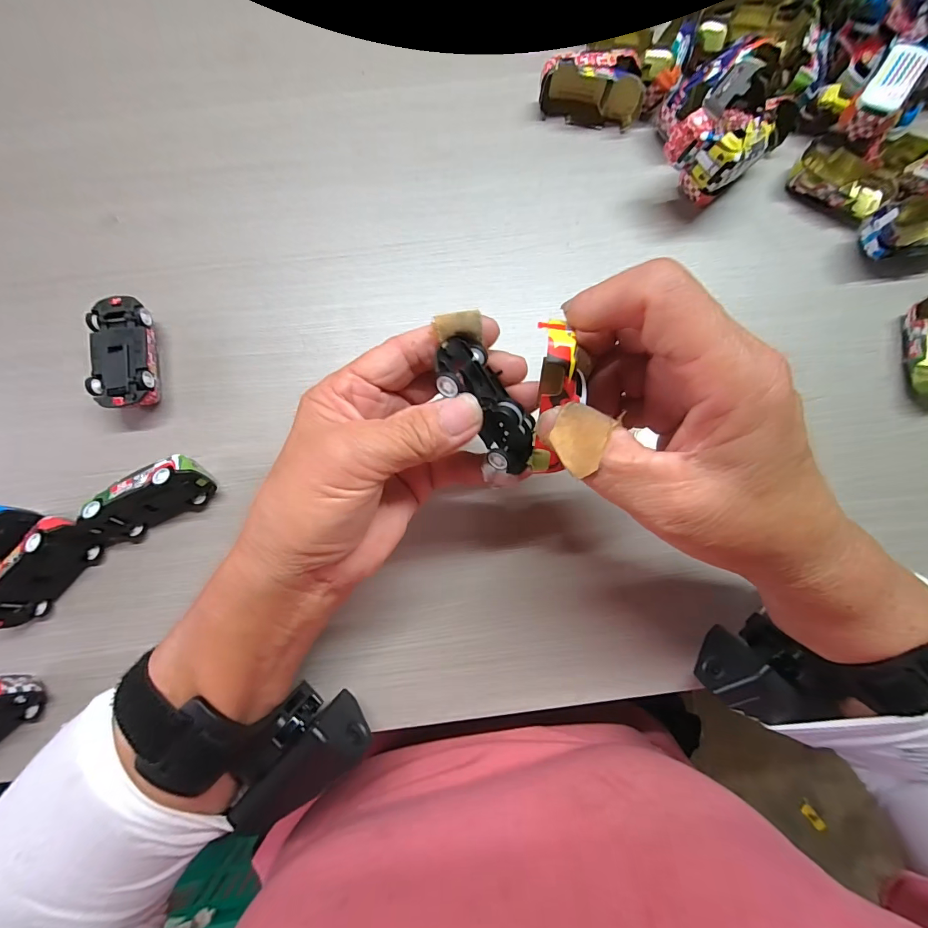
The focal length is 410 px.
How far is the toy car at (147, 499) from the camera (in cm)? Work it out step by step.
Endpoints: (89, 529), (205, 471)
Actual size ≈ 7.1 cm
Apparent size = √((205 − 89)² + (529 − 471)²) = 130 px
Distance from the camera = focal length × actual size ÷ apparent size = 410 × 7.1 ÷ 130 = 22.4 cm
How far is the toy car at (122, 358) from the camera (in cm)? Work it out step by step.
Endpoints: (124, 295), (123, 408)
Actual size ≈ 6.6 cm
Apparent size = √((124 − 123)² + (408 − 295)²) = 113 px
Distance from the camera = focal length × actual size ÷ apparent size = 410 × 6.6 ÷ 113 = 23.9 cm
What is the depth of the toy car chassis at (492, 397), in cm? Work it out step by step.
Endpoints: (443, 341), (529, 468)
Actual size ≈ 6.5 cm
Apparent size = √((529 − 443)² + (468 − 341)²) = 153 px
Distance from the camera = focal length × actual size ÷ apparent size = 410 × 6.5 ÷ 153 = 17.4 cm
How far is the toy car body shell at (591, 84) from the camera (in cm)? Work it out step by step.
Endpoints: (539, 90), (645, 90)
Actual size ≈ 6.9 cm
Apparent size = 645 − 539 = 106 px
Distance from the camera = focal length × actual size ÷ apparent size = 410 × 6.9 ÷ 106 = 26.7 cm
